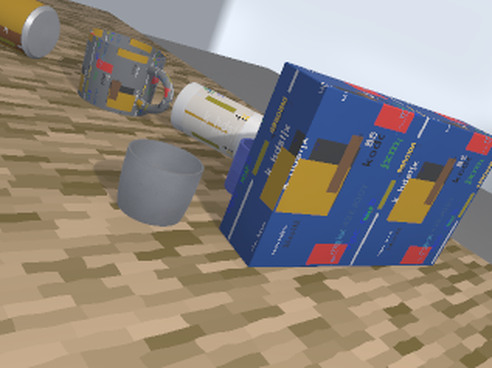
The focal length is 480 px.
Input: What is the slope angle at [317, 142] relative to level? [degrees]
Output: 90
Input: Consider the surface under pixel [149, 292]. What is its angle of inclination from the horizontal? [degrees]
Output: 0
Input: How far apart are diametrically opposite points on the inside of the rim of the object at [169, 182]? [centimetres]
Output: 5.3
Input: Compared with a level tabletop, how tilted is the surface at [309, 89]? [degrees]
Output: 89
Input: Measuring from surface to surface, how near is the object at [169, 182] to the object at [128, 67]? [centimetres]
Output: 14.9
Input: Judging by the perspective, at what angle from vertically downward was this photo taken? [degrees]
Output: 70
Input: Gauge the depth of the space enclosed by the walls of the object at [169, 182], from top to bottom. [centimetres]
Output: 4.0
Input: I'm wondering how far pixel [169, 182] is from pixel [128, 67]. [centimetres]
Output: 23.3
